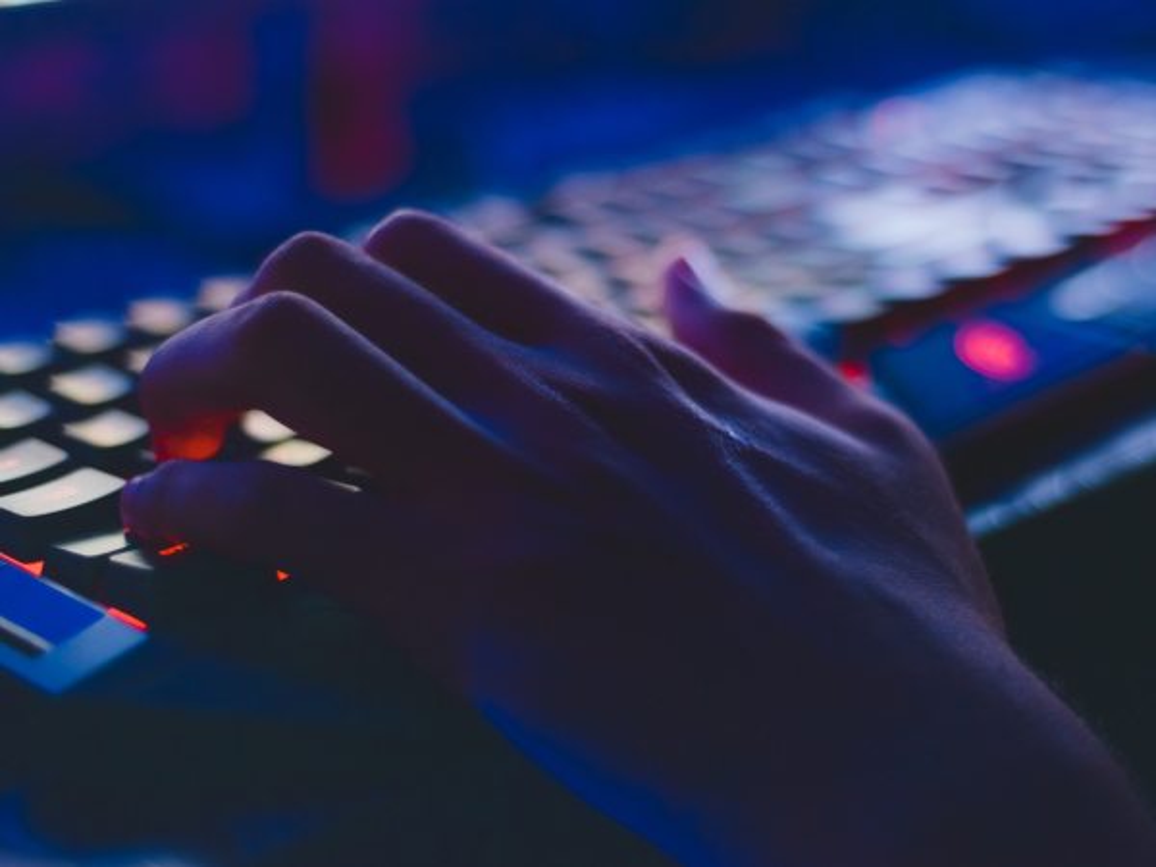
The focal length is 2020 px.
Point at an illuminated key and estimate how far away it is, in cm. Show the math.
Position in the image: (110, 440)
Edge pixels: (64, 434), (145, 444)
Size in pixels = √((145 - 64)² + (444 - 434)²) = 82 px
True size ≈ 1.4 cm
Distance = focal length · true size / size in pixels = 2020 · 1.4 / 82 = 34.5 cm
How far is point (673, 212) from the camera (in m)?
0.48
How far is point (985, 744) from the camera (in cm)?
31.5
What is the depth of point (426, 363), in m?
0.35
